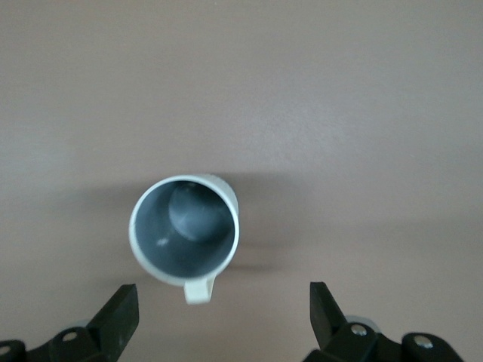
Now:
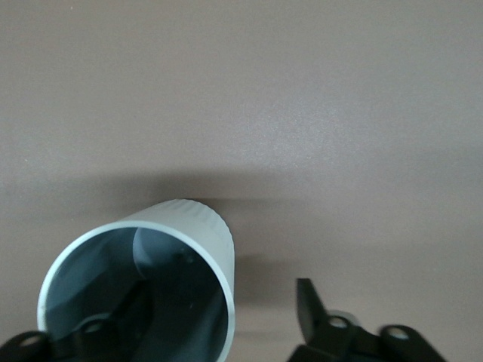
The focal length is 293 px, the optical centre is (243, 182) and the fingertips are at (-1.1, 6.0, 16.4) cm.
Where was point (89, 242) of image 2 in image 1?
[159, 188]
